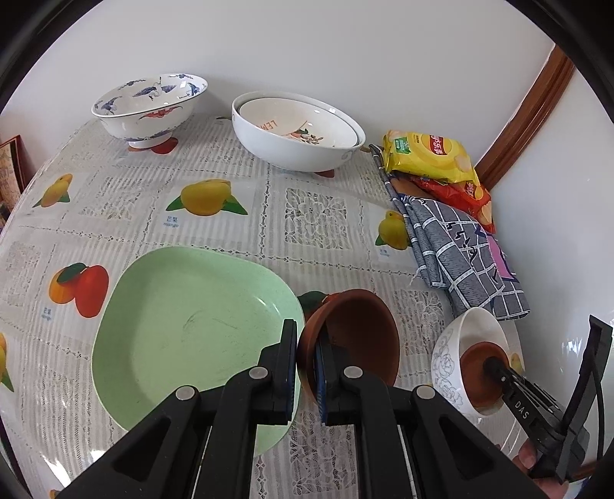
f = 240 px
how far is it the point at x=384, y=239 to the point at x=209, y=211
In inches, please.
8.5 inches.

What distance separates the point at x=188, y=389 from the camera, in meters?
0.065 meters.

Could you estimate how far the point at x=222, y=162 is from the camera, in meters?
0.279 meters.

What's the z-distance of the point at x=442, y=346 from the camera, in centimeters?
19.1 centimeters.

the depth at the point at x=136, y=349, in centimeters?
13.5 centimeters.

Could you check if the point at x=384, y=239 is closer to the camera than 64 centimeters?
Yes.

